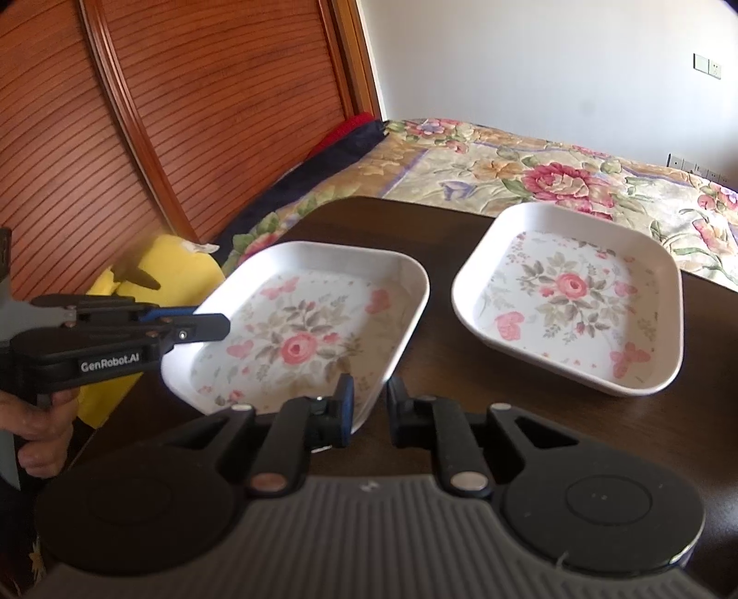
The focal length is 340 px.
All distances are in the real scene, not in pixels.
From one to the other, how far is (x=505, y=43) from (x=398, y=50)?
1.971 ft

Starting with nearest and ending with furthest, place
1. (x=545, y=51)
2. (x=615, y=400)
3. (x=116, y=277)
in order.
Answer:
(x=615, y=400) → (x=116, y=277) → (x=545, y=51)

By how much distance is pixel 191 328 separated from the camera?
0.517ft

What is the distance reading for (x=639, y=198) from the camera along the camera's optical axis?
662mm

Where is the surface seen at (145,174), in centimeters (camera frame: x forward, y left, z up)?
(52.8, 45.7, 25.9)

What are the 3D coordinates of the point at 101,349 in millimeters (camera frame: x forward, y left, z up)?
(110, 117, -20)

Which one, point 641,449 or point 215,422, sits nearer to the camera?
point 215,422

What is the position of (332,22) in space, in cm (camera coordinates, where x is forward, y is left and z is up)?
(75.0, 12.3, 84.5)

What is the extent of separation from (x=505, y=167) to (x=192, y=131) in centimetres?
79.0

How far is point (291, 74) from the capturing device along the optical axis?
738 mm

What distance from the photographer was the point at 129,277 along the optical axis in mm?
433

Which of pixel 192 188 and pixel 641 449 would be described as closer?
pixel 641 449

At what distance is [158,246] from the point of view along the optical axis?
1.468 ft

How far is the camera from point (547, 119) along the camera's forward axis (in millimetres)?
1391

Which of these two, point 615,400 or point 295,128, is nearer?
point 615,400

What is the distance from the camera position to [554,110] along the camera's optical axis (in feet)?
4.381

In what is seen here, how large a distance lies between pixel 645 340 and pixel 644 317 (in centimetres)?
1.8

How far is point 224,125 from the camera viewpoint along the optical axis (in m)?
0.642

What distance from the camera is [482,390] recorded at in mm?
154

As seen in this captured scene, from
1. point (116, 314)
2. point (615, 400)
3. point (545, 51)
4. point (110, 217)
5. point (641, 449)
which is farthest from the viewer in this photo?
point (545, 51)

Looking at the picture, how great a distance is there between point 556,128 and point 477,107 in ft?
1.460

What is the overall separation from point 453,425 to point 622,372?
12.8cm

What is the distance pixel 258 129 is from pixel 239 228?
0.279 m
